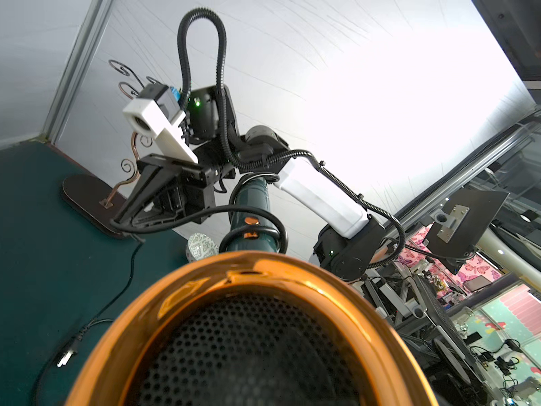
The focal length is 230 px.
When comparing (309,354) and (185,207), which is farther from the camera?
(185,207)

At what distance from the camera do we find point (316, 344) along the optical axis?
0.215 ft

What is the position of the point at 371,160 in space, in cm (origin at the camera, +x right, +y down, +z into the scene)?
(30.3, -12.4, 72.4)

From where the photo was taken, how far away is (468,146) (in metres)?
0.728

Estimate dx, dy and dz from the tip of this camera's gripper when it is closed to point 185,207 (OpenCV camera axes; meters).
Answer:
(-0.095, -0.043, 0.170)

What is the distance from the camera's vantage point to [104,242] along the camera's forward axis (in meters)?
0.512

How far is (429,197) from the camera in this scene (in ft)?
2.549

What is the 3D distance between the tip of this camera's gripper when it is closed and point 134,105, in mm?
219

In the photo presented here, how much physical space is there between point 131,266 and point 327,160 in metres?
0.604

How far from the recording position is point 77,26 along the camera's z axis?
48.5 cm

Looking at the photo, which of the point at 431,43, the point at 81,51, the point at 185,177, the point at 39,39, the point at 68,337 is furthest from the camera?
the point at 431,43

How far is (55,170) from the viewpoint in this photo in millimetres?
538

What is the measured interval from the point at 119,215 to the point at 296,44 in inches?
22.49

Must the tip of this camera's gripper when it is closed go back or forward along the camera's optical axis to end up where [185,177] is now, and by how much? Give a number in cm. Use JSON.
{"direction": "forward", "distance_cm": 16.4}

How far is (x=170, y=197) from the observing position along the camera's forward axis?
0.248m

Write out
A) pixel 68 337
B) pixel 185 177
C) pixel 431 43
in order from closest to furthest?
pixel 185 177, pixel 68 337, pixel 431 43

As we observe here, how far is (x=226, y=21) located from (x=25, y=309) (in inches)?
26.99

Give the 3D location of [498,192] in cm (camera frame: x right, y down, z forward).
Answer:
(58.3, -2.7, 64.8)

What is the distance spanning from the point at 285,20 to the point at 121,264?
26.75 inches

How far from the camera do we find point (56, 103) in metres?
0.562

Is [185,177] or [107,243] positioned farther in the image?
[107,243]

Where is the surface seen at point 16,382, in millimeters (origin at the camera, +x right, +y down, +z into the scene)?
(-352, 234, 288)

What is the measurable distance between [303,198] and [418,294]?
657 mm

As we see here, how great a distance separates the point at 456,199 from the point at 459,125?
0.247 metres

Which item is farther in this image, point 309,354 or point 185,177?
point 185,177

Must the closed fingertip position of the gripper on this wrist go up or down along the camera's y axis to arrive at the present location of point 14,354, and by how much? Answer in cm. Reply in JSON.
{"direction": "down", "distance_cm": 15.9}

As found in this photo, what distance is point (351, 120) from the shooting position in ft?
2.194
